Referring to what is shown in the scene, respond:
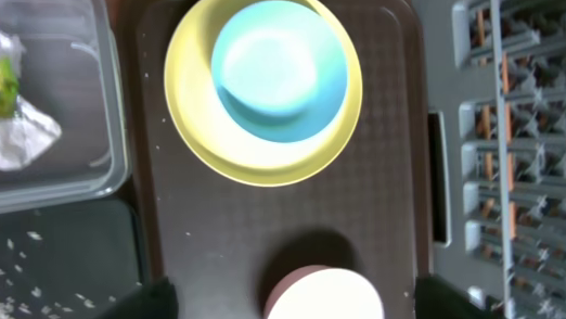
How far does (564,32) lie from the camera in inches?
17.24

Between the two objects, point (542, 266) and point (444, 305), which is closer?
point (444, 305)

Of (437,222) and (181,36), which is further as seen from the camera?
(437,222)

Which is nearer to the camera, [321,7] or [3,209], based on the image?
[3,209]

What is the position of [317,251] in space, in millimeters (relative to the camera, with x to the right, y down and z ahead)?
(36, 96, 366)

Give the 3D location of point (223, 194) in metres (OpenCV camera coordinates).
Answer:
(-0.056, 0.033, 0.335)

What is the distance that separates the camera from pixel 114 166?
303 mm

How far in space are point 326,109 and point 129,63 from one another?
17.6cm

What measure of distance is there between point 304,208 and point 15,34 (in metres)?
0.279

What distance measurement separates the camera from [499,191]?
1.036 feet

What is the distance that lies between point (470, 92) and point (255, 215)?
23.8 cm

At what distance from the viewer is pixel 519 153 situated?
1.388 ft

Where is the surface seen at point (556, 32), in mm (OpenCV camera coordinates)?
(338, -157, 425)

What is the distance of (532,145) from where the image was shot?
1.407ft

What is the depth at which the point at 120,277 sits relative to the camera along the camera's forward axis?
31.2cm

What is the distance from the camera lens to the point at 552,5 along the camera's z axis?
41.2 centimetres

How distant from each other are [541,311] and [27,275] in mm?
581

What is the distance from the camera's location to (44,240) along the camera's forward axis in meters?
0.294

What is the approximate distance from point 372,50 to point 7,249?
380 millimetres

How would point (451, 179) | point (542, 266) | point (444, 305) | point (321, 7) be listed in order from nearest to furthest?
point (444, 305) → point (321, 7) → point (451, 179) → point (542, 266)

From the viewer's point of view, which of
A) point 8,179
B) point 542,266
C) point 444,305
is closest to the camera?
point 444,305

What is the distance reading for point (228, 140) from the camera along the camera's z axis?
327mm

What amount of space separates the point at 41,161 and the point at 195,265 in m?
0.156
